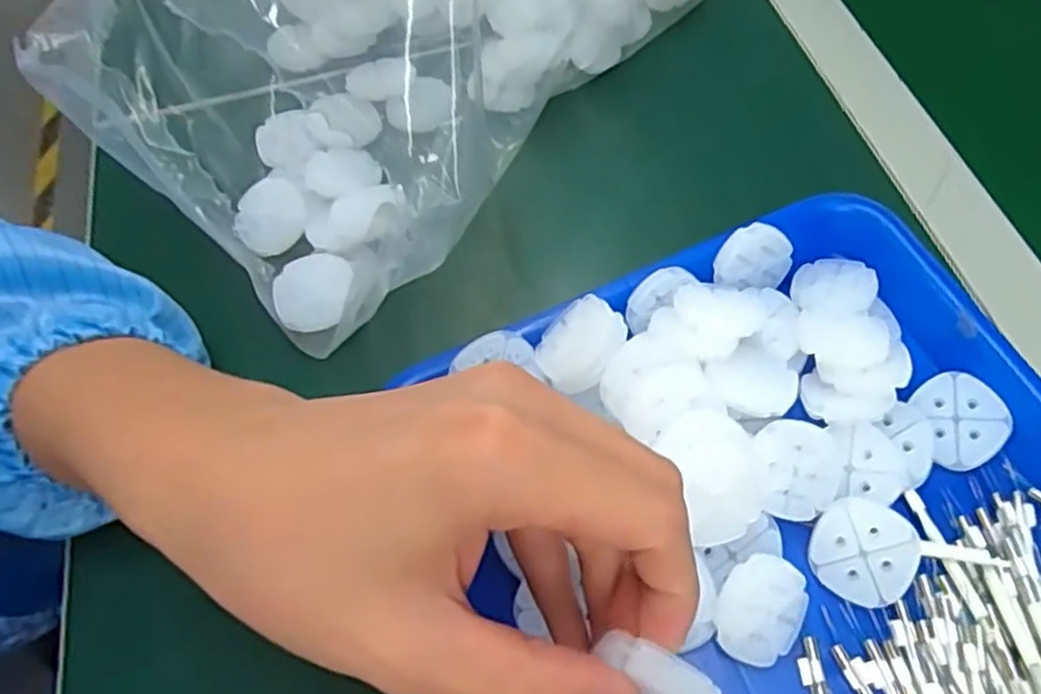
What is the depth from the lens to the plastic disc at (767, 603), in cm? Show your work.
Edge pixels: (761, 553), (761, 668)
Actual size across the line of sight ≈ 3.9 cm
Apparent size = 668 − 553 = 115 px
Focal length ≈ 730 px
Distance from the camera = focal length × actual size ÷ apparent size = 730 × 3.9 ÷ 115 = 24.8 cm
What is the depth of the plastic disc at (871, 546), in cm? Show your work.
Edge pixels: (807, 553), (921, 553)
Actual size across the line of sight ≈ 4.0 cm
Apparent size = 921 − 807 = 114 px
Distance from the camera = focal length × actual size ÷ apparent size = 730 × 4.0 ÷ 114 = 25.6 cm
